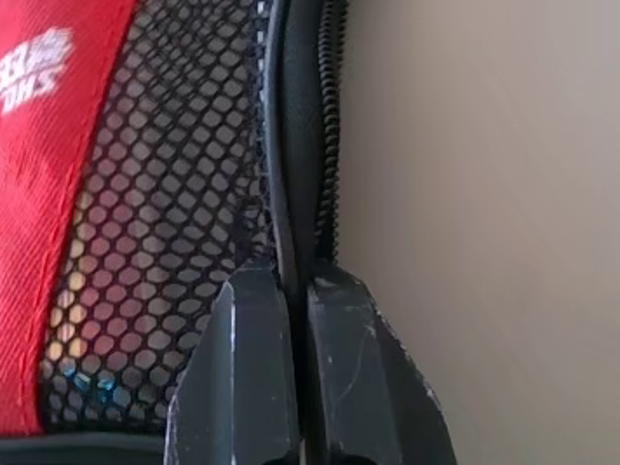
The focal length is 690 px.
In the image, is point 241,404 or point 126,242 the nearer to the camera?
point 241,404

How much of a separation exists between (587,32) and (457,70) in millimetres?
22

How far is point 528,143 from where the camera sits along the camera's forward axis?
123 millimetres

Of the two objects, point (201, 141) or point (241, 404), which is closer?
point (241, 404)

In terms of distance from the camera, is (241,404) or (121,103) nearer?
(241,404)

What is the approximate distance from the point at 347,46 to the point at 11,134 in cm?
7.5

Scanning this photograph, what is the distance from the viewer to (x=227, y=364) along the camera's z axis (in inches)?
3.60

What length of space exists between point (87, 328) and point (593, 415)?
0.283ft

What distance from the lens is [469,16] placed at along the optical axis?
135 millimetres

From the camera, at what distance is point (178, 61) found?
139 mm

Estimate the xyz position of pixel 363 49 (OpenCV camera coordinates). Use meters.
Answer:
(0.011, -0.038, 0.144)

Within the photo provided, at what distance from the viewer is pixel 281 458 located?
78mm

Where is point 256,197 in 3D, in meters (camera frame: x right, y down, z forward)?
(-0.010, -0.006, 0.126)

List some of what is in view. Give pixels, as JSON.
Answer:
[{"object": "black mesh pocket", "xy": [166, 192]}]

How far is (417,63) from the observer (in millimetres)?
137

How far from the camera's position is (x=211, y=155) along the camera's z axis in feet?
0.43

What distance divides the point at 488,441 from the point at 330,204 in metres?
0.05

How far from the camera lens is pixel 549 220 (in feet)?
0.39
